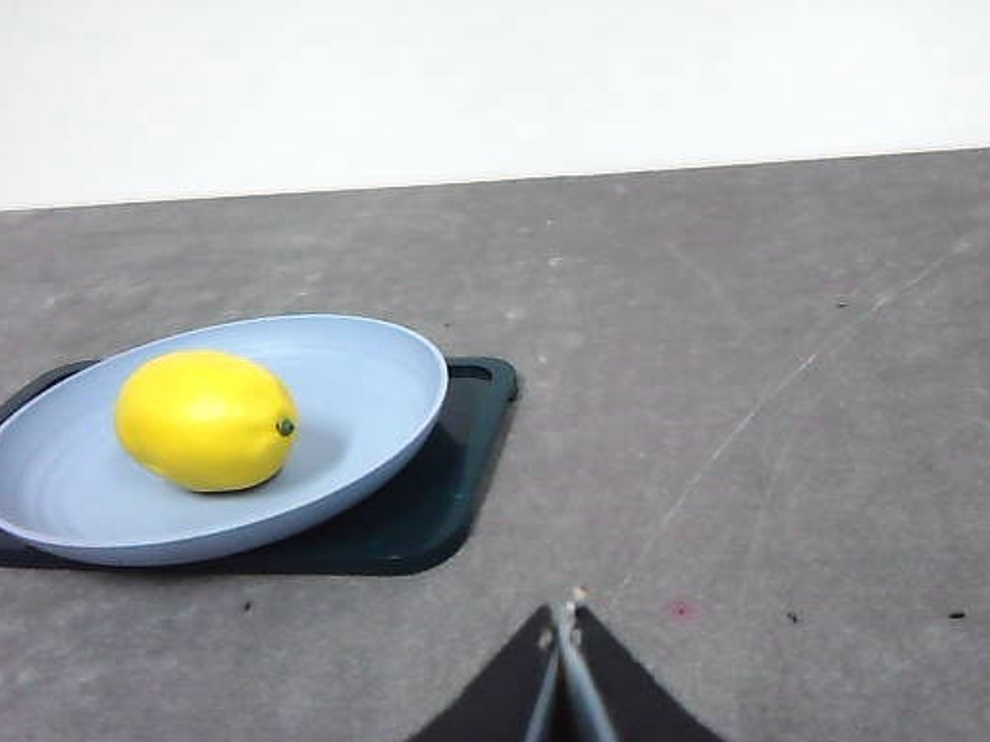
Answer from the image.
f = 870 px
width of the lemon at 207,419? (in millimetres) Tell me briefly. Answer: A grasp on the lemon at 207,419 requires a jaw opening of about 72 mm.
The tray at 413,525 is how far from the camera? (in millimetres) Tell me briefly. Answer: From the lens, the tray at 413,525 is about 344 mm away.
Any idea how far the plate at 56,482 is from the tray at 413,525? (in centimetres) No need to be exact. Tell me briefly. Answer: The straight-line distance between the plate at 56,482 and the tray at 413,525 is 17 cm.
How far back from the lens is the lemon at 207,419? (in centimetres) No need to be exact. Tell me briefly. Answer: The depth of the lemon at 207,419 is 34 cm.
